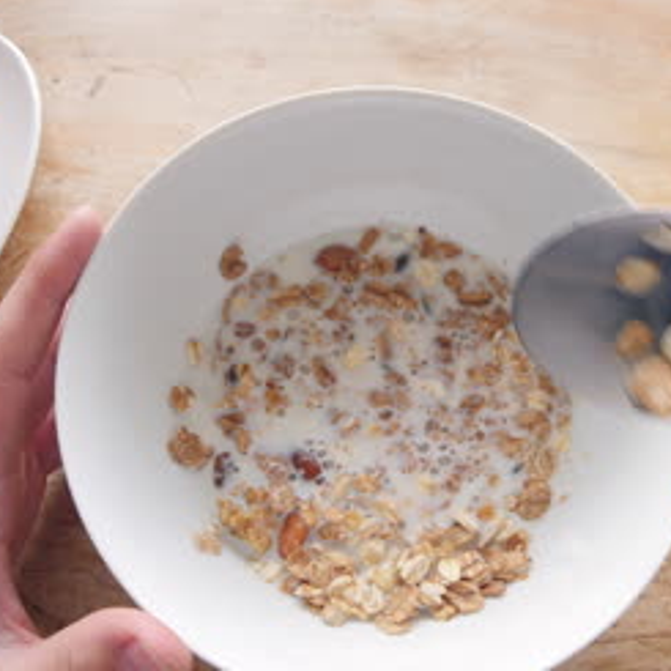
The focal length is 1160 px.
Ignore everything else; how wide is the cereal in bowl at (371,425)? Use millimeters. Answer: 101 millimeters
